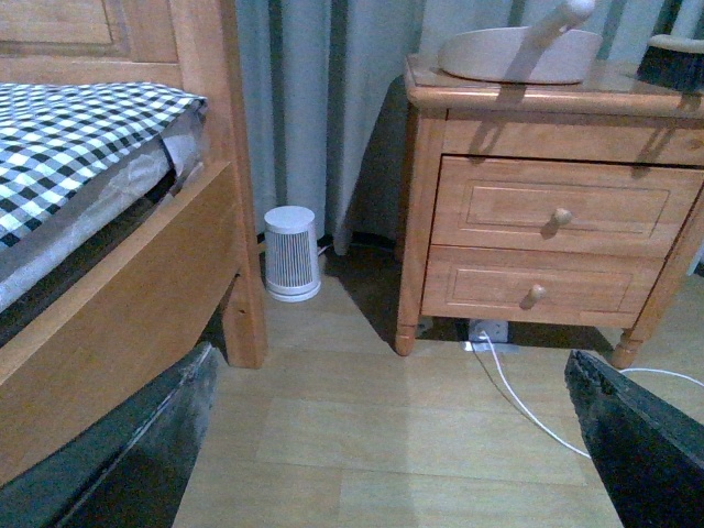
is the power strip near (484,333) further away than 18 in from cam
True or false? True.
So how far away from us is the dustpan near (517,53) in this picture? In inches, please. 22.9 in.
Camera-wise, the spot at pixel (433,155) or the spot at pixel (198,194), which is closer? The spot at pixel (198,194).
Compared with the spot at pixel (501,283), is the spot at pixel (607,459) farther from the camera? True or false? False.
